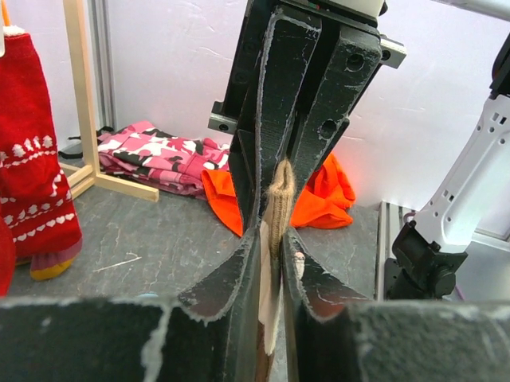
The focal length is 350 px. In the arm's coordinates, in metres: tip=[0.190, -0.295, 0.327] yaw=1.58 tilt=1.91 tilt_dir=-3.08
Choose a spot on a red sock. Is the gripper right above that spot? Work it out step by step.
Red sock: at (38, 211)
Spot straight below the gripper: (270, 240)
Gap right in the image ≈ -0.243 m
Gap up in the image ≈ 0.198 m
Image right, in the arm's axes = (cos(yaw), sin(yaw)) = (cos(1.58), sin(1.58)) = (-0.009, 1.000)
Image up, in the arm's axes = (-sin(yaw), cos(yaw)) = (-1.000, -0.009)
Move = gap right × image right + gap up × image up = -0.243 × (-0.009, 1.000) + 0.198 × (-1.000, -0.009) = (-0.196, -0.245) m
Target = tip + move = (0.190, -0.295) + (-0.196, -0.245) = (-0.006, -0.540) m
Length of the move = √((-0.196)² + (-0.245)²) = 0.314 m
Lined up (within 0.02 m)? 0.314 ≥ 0.02, so no
